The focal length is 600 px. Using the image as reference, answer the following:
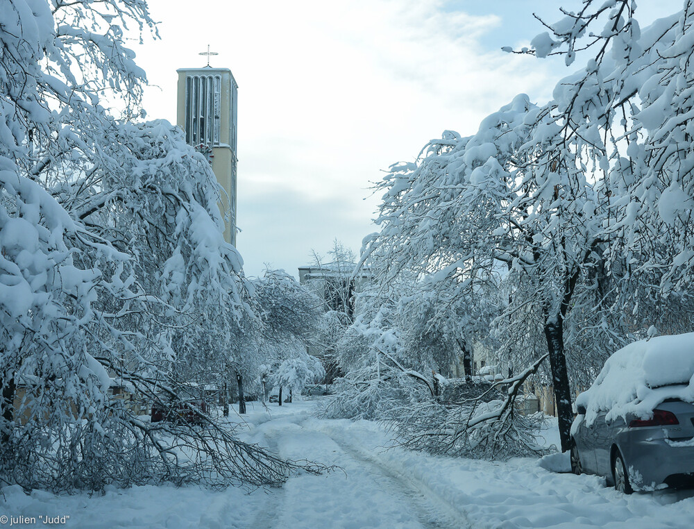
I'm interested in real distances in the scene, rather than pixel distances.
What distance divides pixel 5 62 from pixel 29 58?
196 mm

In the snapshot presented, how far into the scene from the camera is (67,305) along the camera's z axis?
5938 mm

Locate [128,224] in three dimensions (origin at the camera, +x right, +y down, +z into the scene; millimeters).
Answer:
(-3627, -661, 9883)

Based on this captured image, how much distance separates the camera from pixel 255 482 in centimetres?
863

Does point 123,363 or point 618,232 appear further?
point 123,363

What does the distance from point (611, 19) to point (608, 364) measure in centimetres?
555

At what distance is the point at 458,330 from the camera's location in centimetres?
2334

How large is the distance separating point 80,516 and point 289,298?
1885cm

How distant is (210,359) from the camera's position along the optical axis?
45.5ft

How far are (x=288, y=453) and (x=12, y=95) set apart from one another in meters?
10.3

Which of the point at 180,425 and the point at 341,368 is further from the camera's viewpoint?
the point at 341,368

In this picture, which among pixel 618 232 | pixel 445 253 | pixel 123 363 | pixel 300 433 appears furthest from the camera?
pixel 300 433

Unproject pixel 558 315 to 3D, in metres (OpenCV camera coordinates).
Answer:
(3.86, 0.93, 10.89)

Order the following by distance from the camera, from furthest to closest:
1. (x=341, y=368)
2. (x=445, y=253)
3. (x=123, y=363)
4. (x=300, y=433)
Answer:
(x=341, y=368), (x=300, y=433), (x=445, y=253), (x=123, y=363)

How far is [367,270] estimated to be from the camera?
16.9 m

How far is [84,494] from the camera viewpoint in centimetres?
704

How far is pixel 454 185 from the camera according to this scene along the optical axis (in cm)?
1063

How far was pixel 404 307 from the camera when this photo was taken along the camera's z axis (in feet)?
61.4

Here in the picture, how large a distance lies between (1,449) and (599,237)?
8355 mm

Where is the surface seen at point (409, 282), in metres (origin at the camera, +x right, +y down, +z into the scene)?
(3.15, 0.92, 29.97)

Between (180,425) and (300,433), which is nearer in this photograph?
(180,425)

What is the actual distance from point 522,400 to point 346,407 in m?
13.0

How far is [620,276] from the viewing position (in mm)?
11336
